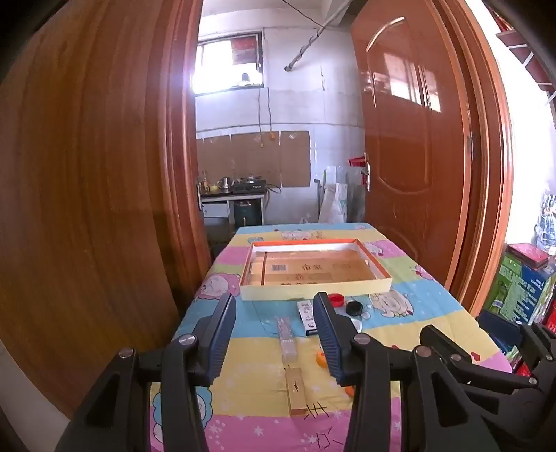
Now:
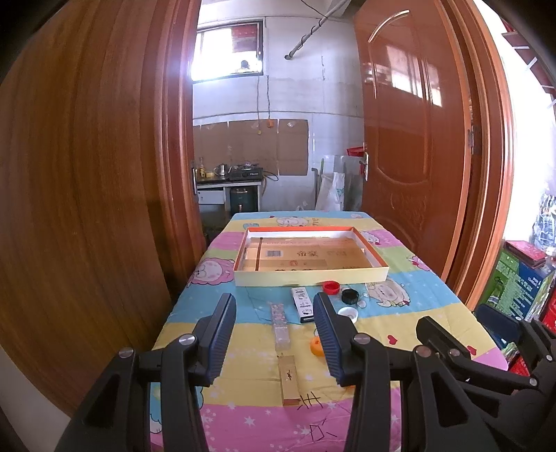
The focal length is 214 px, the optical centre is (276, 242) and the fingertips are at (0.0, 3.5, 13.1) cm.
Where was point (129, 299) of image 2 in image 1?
[138, 313]
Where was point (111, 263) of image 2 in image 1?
[121, 278]
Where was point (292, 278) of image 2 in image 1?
[297, 292]
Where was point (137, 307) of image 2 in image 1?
[146, 321]
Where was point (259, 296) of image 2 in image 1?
[266, 311]
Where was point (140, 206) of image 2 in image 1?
[147, 223]
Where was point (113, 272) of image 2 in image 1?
[122, 288]
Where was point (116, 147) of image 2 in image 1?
[123, 166]
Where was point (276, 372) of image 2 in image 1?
[284, 383]
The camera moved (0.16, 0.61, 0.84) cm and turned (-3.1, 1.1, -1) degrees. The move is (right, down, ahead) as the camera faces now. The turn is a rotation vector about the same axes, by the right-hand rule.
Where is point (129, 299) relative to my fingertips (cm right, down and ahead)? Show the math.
In image 1: (138, 313)
Lens distortion: too large to triangulate
Depth ≈ 23.7 cm
Right of the camera ≈ -20.4 cm
Down from the camera ≈ 7.8 cm
Offset = (right, down, depth) - fingertips = (-20.4, 7.8, 23.7) - (0.0, 3.5, 13.1) = (-20.4, 4.3, 10.6) cm
Between the fingers? no
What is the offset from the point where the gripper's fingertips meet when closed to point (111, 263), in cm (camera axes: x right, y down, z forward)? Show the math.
In image 1: (121, 278)
Lens distortion: too large to triangulate
Depth ≈ 20.8 cm
Right of the camera ≈ -20.6 cm
Down from the camera ≈ 2.5 cm
Offset = (right, down, depth) - fingertips = (-20.6, 2.5, 20.8) - (0.0, 3.5, 13.1) = (-20.6, -1.0, 7.7) cm
Between the fingers? no
